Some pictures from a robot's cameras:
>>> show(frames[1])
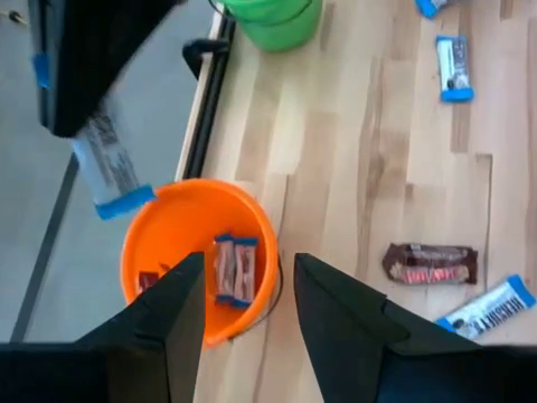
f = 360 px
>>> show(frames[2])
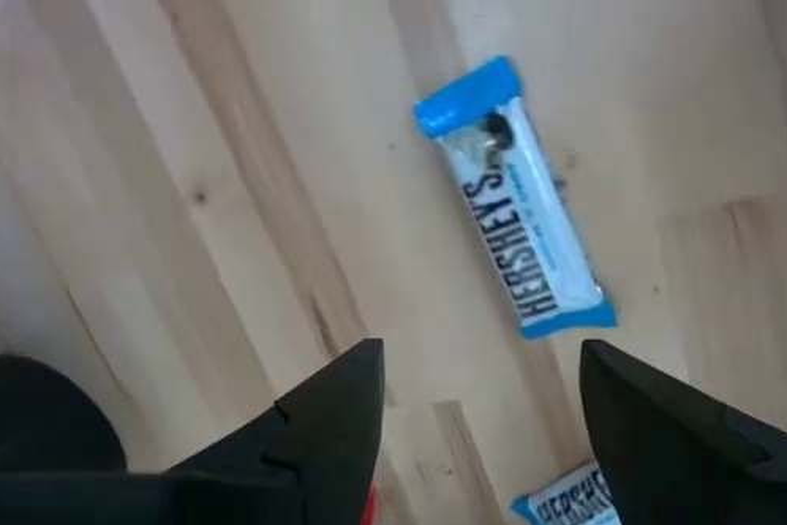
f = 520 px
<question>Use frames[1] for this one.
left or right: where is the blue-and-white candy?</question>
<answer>left</answer>
